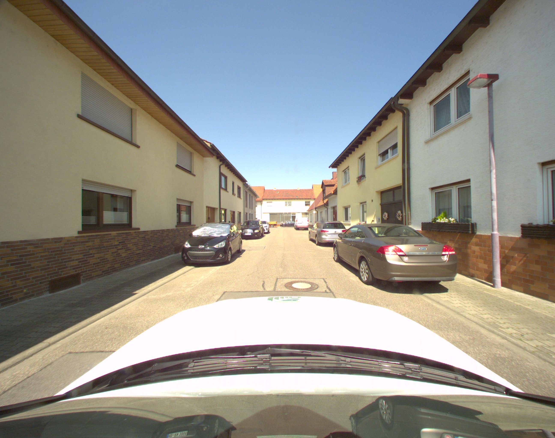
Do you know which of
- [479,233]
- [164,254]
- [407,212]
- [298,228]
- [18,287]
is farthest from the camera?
[298,228]

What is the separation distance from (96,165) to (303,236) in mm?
15747

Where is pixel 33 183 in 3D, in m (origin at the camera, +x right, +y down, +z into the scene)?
(-4.92, -0.67, 4.12)

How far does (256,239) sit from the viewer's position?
56.1ft

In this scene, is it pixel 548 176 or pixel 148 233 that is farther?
pixel 148 233

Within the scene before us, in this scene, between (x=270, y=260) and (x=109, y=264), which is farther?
(x=270, y=260)

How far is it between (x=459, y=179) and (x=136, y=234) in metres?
9.94

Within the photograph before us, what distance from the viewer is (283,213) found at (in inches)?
1925

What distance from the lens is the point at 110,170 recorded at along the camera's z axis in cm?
597

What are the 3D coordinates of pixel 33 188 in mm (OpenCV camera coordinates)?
(-4923, -584, 4123)

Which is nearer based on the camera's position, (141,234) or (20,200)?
(20,200)

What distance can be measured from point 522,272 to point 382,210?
265 inches

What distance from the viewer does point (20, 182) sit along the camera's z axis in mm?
3901

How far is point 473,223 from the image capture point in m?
5.19

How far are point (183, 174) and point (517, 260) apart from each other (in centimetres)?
1195

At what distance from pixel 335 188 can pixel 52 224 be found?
18971mm

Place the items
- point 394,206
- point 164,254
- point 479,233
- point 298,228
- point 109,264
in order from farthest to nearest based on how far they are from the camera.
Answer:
point 298,228, point 394,206, point 164,254, point 109,264, point 479,233

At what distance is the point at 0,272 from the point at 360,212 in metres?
13.9

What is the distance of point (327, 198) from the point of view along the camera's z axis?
69.6ft

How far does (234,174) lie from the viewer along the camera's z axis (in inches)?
817

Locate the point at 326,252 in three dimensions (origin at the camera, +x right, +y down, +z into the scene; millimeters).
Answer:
(2115, 1619, 9796)

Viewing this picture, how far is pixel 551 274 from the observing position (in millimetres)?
3706

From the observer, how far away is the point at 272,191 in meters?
52.4
